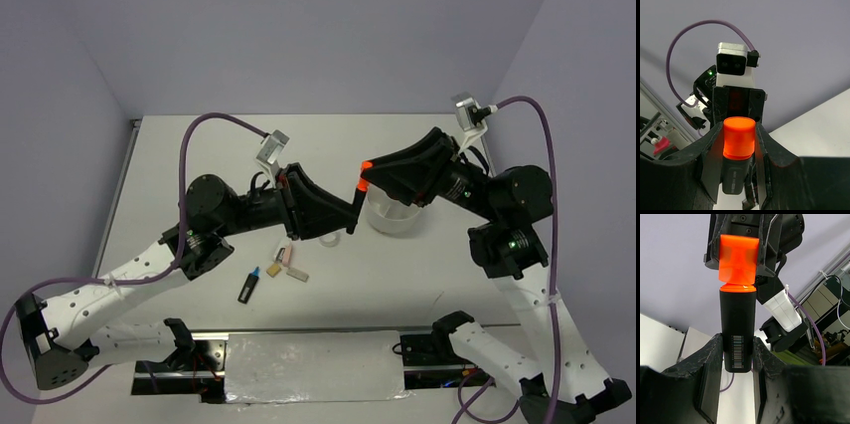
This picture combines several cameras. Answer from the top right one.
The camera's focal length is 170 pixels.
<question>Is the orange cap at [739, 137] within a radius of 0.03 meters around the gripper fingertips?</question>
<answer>Yes.</answer>
